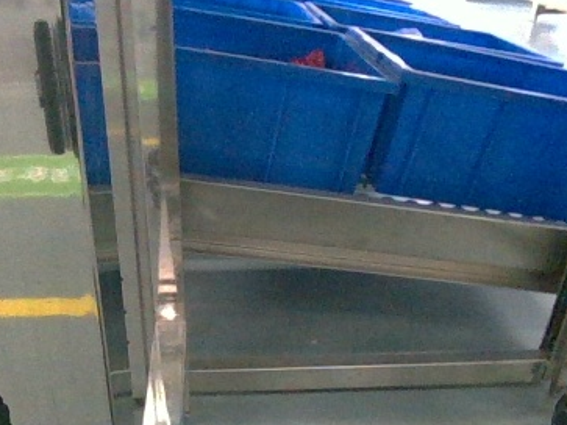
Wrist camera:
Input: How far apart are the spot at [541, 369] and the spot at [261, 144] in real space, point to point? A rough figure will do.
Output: 53 centimeters
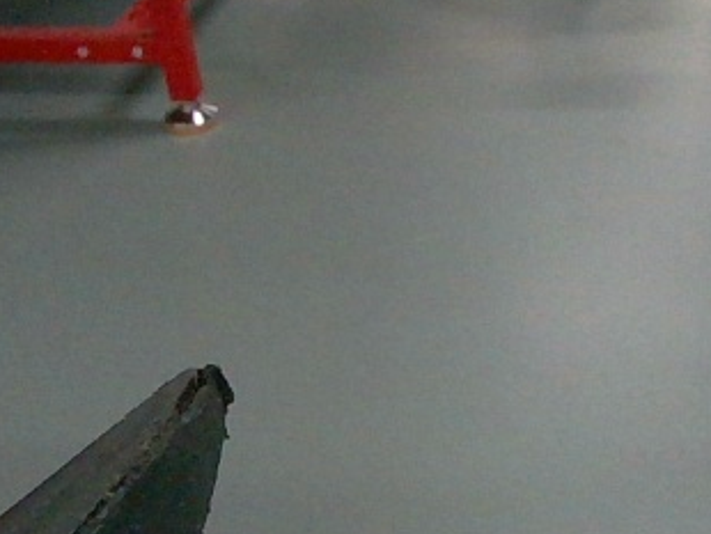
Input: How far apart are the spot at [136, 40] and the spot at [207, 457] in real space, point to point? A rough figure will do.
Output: 135 centimeters
